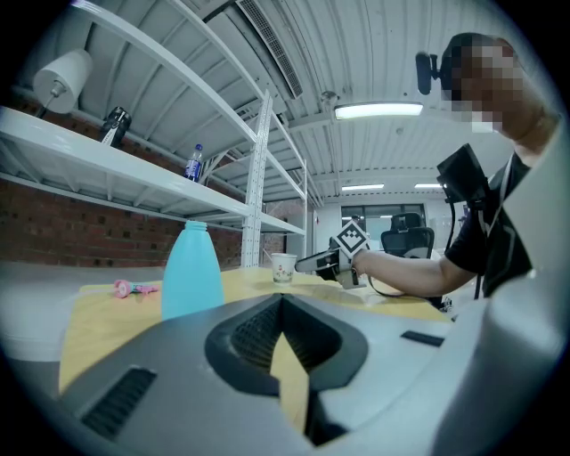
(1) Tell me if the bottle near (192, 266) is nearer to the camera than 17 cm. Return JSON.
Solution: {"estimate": true}
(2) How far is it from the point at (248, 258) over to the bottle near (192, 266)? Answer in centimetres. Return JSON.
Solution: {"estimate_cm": 49.2}
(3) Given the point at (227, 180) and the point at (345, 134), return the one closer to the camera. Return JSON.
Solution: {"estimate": "point at (227, 180)"}
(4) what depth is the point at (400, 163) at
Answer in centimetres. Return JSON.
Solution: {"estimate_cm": 259.6}
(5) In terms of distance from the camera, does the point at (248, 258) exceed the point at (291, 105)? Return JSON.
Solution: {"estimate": false}
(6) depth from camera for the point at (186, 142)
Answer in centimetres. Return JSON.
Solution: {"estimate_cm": 65.3}
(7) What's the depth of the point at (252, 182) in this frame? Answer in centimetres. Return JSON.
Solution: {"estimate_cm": 64.4}
